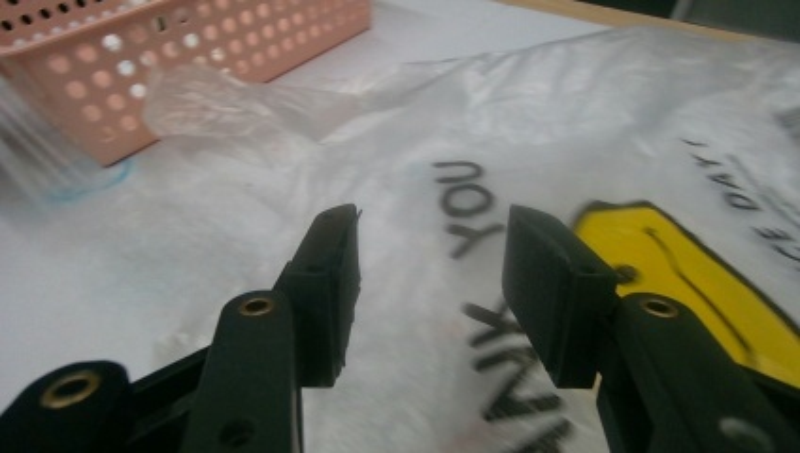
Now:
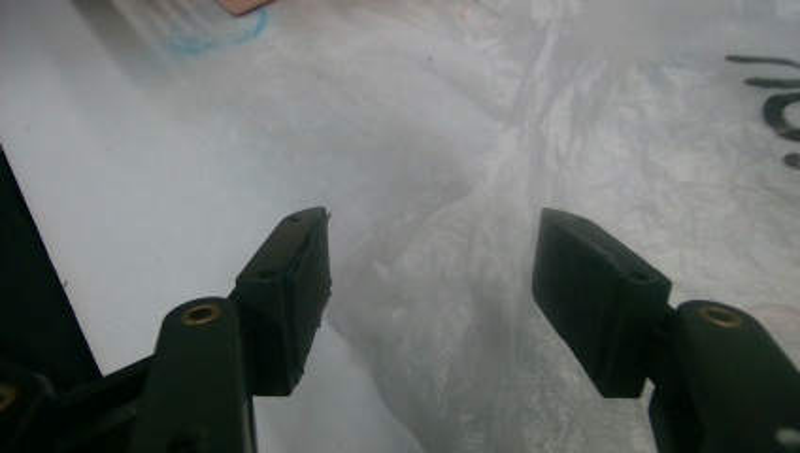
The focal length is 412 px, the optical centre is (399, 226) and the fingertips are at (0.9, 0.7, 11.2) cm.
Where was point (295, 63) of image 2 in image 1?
[149, 199]
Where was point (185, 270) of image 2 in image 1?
[50, 366]
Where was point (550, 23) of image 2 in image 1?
[332, 149]
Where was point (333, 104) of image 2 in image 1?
[175, 227]
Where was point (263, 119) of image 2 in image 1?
[120, 245]
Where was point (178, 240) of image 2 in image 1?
[45, 345]
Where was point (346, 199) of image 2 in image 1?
[177, 295]
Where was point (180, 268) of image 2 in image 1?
[45, 366]
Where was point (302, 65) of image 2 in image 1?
[155, 200]
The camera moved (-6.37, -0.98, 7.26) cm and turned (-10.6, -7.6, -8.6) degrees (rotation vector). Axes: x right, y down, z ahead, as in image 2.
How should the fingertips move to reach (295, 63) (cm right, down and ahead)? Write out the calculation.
In image 1: (149, 199)
Lens distortion: small
With the camera's turn undone = (149, 199) rotated by (10.6, 7.6, 8.6) degrees = (223, 93)
Shift in x = 223 − 295 = -72 px
Pixels from centre = 223 − 399 = -176 px
Depth = (focal length × move right − pixels from centre × move ahead) ÷ shift = (412 × (-6.37) − (-176) × 7.26) ÷ (-72) = (-2624.44 − (-1277.76)) ÷ (-72) = -1346.68 ÷ (-72) = 18.7 cm
Right of the camera = (x − centre x) × depth ÷ focal length = (295 − 399) × 18.7 ÷ 412 = -4.7 cm
Down from the camera = (y − centre y) × depth ÷ focal length = (63 − 226) × 18.7 ÷ 412 = -7.4 cm
From the fingertips = (right, down, depth) − fingertips = (-4.7, -7.4, 18.7) − (0.9, 0.7, 11.2) = (-5.6, -8.1, 7.5) cm
Between the fingers? no
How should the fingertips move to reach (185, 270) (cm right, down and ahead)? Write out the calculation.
In image 1: (50, 366)
Lens distortion: small
With the camera's turn undone = (50, 366) rotated by (10.6, 7.6, 8.6) degrees = (134, 234)
Shift in x = 134 − 185 = -51 px
Pixels from centre = 134 − 399 = -265 px
Depth = (focal length × move right − pixels from centre × move ahead) ÷ shift = (412 × (-6.37) − (-265) × 7.26) ÷ (-51) = (-2624.44 − (-1923.9)) ÷ (-51) = -700.54 ÷ (-51) = 13.7 cm
Right of the camera = (x − centre x) × depth ÷ focal length = (185 − 399) × 13.7 ÷ 412 = -7.1 cm
Down from the camera = (y − centre y) × depth ÷ focal length = (270 − 226) × 13.7 ÷ 412 = 1.5 cm
From the fingertips = (right, down, depth) − fingertips = (-7.1, 1.5, 13.7) − (0.9, 0.7, 11.2) = (-8.0, 0.8, 2.5) cm
Between the fingers? no
